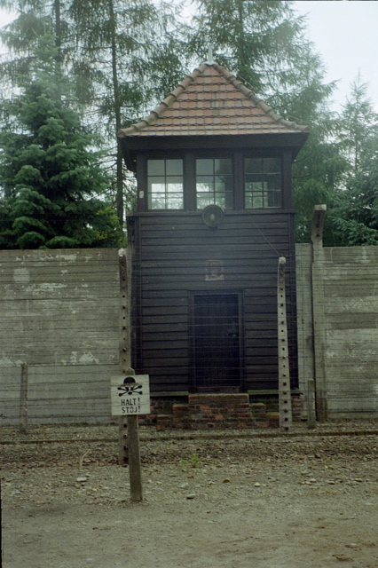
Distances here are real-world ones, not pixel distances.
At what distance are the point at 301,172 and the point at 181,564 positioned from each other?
681 inches

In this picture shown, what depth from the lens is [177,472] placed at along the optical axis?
24.9 ft

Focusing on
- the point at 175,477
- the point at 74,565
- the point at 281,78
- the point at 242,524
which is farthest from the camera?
the point at 281,78

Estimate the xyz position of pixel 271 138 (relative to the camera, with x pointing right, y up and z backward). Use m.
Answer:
(1.46, 2.56, -11.49)

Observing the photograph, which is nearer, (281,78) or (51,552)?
(51,552)

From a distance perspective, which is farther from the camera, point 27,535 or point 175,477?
point 175,477

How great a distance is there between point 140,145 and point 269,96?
910 cm

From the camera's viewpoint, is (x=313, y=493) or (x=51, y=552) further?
(x=313, y=493)

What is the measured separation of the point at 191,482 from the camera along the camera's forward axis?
716 centimetres

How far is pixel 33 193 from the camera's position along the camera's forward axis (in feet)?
46.0

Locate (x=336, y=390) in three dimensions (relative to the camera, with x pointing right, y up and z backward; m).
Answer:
(2.50, -1.79, -11.07)

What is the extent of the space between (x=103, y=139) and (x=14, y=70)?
3218 millimetres

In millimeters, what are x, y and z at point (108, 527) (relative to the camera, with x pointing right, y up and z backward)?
(-689, -2090, -5617)

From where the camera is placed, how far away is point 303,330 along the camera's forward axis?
37.1ft

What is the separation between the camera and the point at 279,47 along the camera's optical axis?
16688 mm

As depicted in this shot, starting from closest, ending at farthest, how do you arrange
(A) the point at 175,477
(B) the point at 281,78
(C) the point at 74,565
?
1. (C) the point at 74,565
2. (A) the point at 175,477
3. (B) the point at 281,78

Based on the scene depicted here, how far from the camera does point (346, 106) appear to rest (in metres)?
21.7

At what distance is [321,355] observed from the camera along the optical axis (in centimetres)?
1112

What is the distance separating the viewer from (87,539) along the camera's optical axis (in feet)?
17.4

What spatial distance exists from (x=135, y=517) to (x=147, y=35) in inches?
662

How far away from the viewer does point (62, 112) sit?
15.1 metres

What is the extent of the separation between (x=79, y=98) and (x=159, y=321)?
10.6 metres

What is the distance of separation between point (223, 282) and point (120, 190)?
9.09 m
